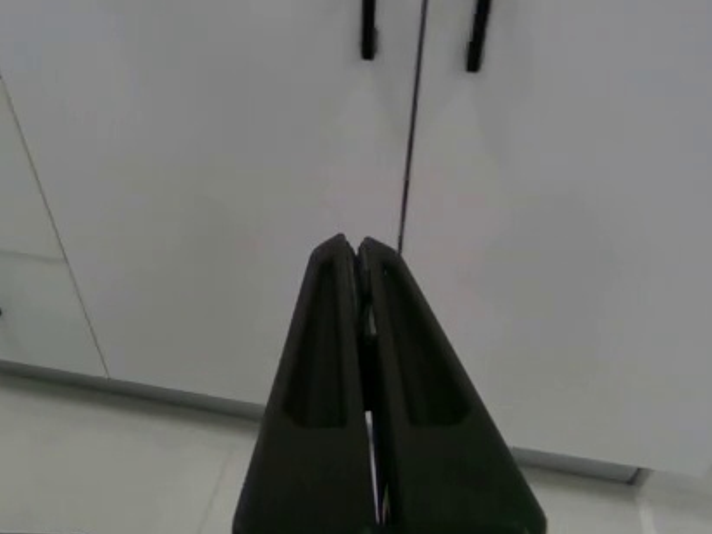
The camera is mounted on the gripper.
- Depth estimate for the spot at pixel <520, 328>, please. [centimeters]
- 57.2 cm
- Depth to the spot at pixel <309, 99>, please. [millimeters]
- 474 mm
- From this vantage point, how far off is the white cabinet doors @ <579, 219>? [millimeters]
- 483 mm
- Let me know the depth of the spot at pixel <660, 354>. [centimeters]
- 56.4 cm
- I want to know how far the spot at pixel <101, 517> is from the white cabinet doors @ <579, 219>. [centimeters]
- 68.1 cm
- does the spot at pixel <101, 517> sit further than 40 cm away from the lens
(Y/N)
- Y
